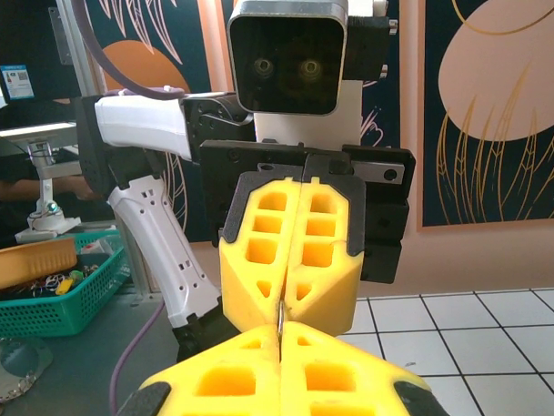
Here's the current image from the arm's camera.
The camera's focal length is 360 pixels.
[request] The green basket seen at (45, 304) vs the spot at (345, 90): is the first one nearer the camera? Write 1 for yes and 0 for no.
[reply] 0
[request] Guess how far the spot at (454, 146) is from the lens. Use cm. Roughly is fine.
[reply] It's about 69 cm away.
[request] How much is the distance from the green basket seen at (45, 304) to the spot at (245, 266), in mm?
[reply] 687 mm or so.
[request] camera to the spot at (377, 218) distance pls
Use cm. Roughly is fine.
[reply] The spot at (377, 218) sits about 18 cm away.
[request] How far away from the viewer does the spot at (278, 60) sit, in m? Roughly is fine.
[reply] About 0.14 m from the camera.
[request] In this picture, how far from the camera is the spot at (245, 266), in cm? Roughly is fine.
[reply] I'd estimate 12 cm.
